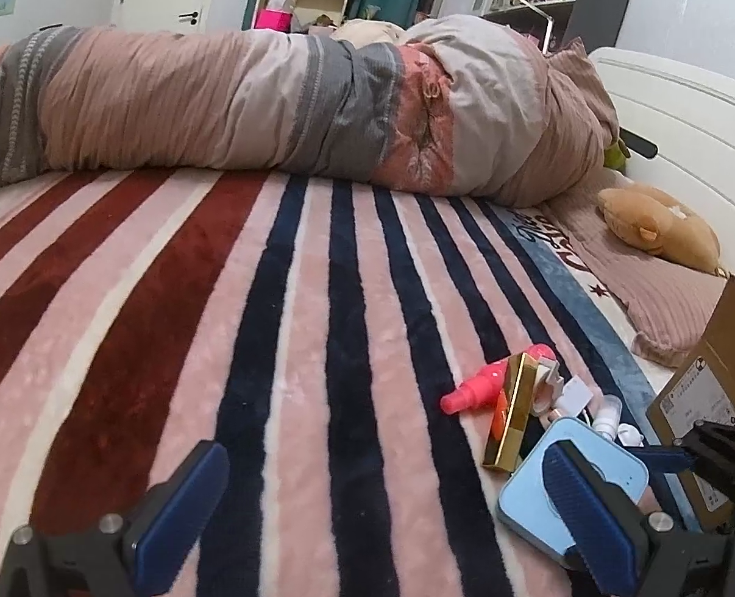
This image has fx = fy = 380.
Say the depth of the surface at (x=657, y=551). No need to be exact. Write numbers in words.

Two inches

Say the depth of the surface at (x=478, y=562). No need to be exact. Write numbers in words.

Six inches

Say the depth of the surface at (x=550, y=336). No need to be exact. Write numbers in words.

Fourteen inches

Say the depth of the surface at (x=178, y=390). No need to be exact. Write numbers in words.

Eight inches

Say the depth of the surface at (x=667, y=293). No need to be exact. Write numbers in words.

Sixteen inches

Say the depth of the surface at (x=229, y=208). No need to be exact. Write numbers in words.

Seventeen inches

